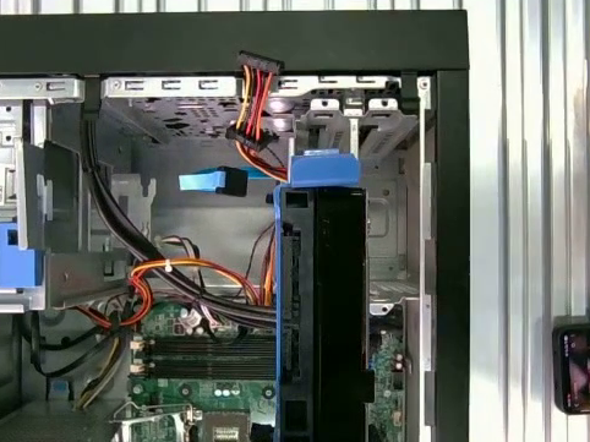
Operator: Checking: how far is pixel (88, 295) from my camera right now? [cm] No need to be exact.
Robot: 35
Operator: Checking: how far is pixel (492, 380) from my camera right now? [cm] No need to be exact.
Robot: 44
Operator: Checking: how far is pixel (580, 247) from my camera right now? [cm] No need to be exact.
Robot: 45
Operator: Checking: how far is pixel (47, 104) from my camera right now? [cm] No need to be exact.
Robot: 30
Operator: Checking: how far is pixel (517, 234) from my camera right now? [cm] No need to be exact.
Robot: 45
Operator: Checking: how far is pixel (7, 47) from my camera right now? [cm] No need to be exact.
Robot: 29
